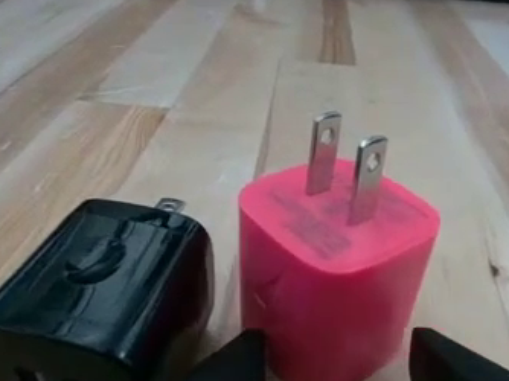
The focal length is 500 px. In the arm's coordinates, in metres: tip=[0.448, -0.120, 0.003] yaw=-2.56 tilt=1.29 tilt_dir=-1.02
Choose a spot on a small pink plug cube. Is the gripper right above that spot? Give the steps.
Small pink plug cube: at (337, 276)
Spot straight below the gripper: (342, 351)
Gap right in the image ~ -0.006 m
Gap up in the image ~ -0.011 m (measured parallel to the ground, though from here the point appears above the landing spot)
Image right, in the arm's axes = (cos(yaw), sin(yaw)) = (cos(-2.56), sin(-2.56)) = (-0.836, -0.549)
Image up, in the arm's axes = (-sin(yaw), cos(yaw)) = (0.549, -0.836)
Move = gap right * image right + gap up * image up = -0.006 * (-0.836, -0.549) + (-0.011) * (0.549, -0.836) = (-0.001, 0.012) m
Target = tip + move = (0.448, -0.120) + (-0.001, 0.012) = (0.447, -0.108) m
Distance to move = sqrt((-0.001)**2 + 0.012**2) = 0.012 m
Lined up (within 0.02 m)? 0.012 < 0.02, so yes
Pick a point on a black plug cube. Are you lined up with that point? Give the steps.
Black plug cube: at (96, 316)
Spot straight below the gripper: (342, 351)
Gap right in the image ~ -0.045 m
Gap up in the image ~ -0.017 m (measured parallel to the ground, though from here the point appears above the landing spot)
Image right, in the arm's axes = (cos(yaw), sin(yaw)) = (cos(-2.56), sin(-2.56)) = (-0.836, -0.549)
Image up, in the arm's axes = (-sin(yaw), cos(yaw)) = (0.549, -0.836)
Move = gap right * image right + gap up * image up = -0.045 * (-0.836, -0.549) + (-0.017) * (0.549, -0.836) = (0.028, 0.039) m
Target = tip + move = (0.448, -0.120) + (0.028, 0.039) = (0.476, -0.081) m
Distance to move = sqrt(0.028**2 + 0.039**2) = 0.048 m
Lined up (within 0.02 m)? 0.048 >= 0.02, so no
